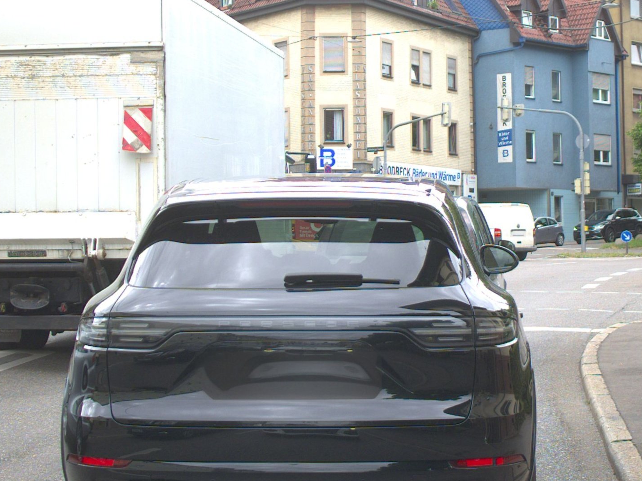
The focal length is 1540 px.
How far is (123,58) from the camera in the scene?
13.4m

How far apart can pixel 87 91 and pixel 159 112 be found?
25.9 inches

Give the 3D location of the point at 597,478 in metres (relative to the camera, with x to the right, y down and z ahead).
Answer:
(1.54, 1.32, 8.57)

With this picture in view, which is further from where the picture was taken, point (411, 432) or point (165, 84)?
point (165, 84)

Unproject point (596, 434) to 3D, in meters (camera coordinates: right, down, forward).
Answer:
(1.82, 1.27, 10.13)

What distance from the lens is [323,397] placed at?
19.1 ft

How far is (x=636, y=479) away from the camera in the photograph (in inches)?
322

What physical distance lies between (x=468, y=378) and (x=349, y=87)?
2507 inches

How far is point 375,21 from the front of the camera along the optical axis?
69.1m

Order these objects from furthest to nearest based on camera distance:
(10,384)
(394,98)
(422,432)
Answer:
(394,98) > (10,384) > (422,432)

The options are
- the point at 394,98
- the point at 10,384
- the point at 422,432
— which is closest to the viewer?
the point at 422,432

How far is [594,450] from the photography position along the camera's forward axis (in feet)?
30.7

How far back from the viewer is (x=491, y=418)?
5.81 meters

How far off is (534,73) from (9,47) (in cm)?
6628

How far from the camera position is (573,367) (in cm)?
1420

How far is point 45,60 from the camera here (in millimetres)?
13516

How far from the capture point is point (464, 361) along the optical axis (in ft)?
19.1

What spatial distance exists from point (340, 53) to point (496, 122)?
12626mm

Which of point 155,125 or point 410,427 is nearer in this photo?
point 410,427

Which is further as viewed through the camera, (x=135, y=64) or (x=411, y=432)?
(x=135, y=64)

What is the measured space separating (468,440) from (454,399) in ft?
0.63

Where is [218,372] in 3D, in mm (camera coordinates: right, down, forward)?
(-393, 502, 5879)

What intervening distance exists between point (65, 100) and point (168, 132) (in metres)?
0.98
